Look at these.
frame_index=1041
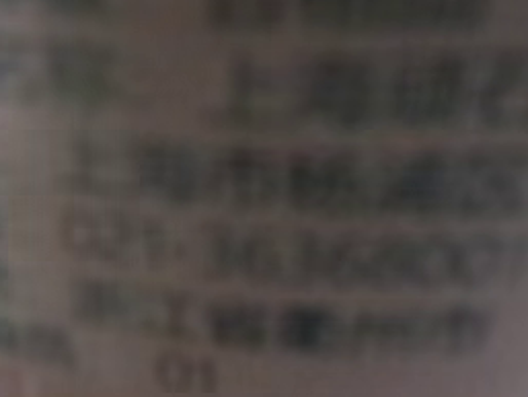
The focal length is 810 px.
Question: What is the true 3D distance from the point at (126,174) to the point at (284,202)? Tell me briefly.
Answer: Best guess: 0.3 inches.

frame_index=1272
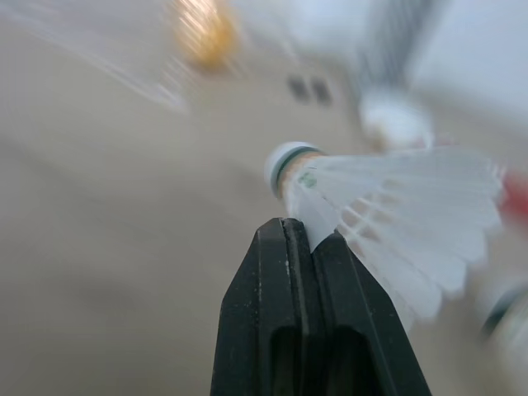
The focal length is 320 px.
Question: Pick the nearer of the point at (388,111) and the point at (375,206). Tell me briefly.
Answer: Going with the point at (375,206).

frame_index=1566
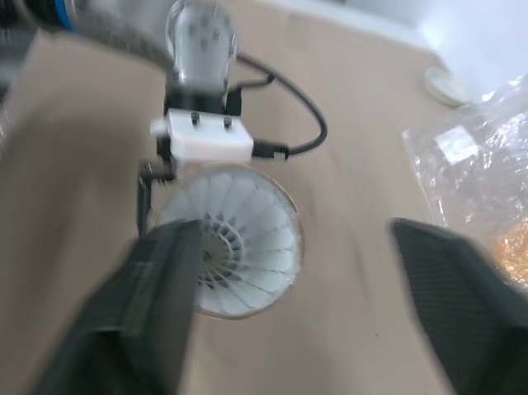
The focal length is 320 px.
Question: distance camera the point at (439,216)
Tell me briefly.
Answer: Estimated at 16.5 inches.

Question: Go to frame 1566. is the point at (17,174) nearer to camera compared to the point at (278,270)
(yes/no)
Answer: No.

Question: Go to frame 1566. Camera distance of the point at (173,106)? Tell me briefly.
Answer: Roughly 9.7 inches.

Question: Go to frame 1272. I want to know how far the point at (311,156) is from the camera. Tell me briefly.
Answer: Approximately 4.9 inches.

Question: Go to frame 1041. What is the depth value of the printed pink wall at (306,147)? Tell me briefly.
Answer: Somewhere near 1.6 inches.

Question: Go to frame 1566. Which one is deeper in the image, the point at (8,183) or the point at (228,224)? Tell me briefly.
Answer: The point at (8,183) is the farther one.

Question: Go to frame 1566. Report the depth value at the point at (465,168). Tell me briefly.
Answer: Close to 17.3 inches.

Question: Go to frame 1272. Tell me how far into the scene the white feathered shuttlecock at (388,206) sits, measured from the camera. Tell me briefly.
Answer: It's 4.8 inches away.

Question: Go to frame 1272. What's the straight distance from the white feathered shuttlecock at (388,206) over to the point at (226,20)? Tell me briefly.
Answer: That's roughly 11.0 inches.

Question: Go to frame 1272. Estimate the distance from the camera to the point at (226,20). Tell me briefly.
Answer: The point at (226,20) sits about 12.5 inches away.

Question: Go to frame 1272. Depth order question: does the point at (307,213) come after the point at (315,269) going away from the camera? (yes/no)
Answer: Yes.

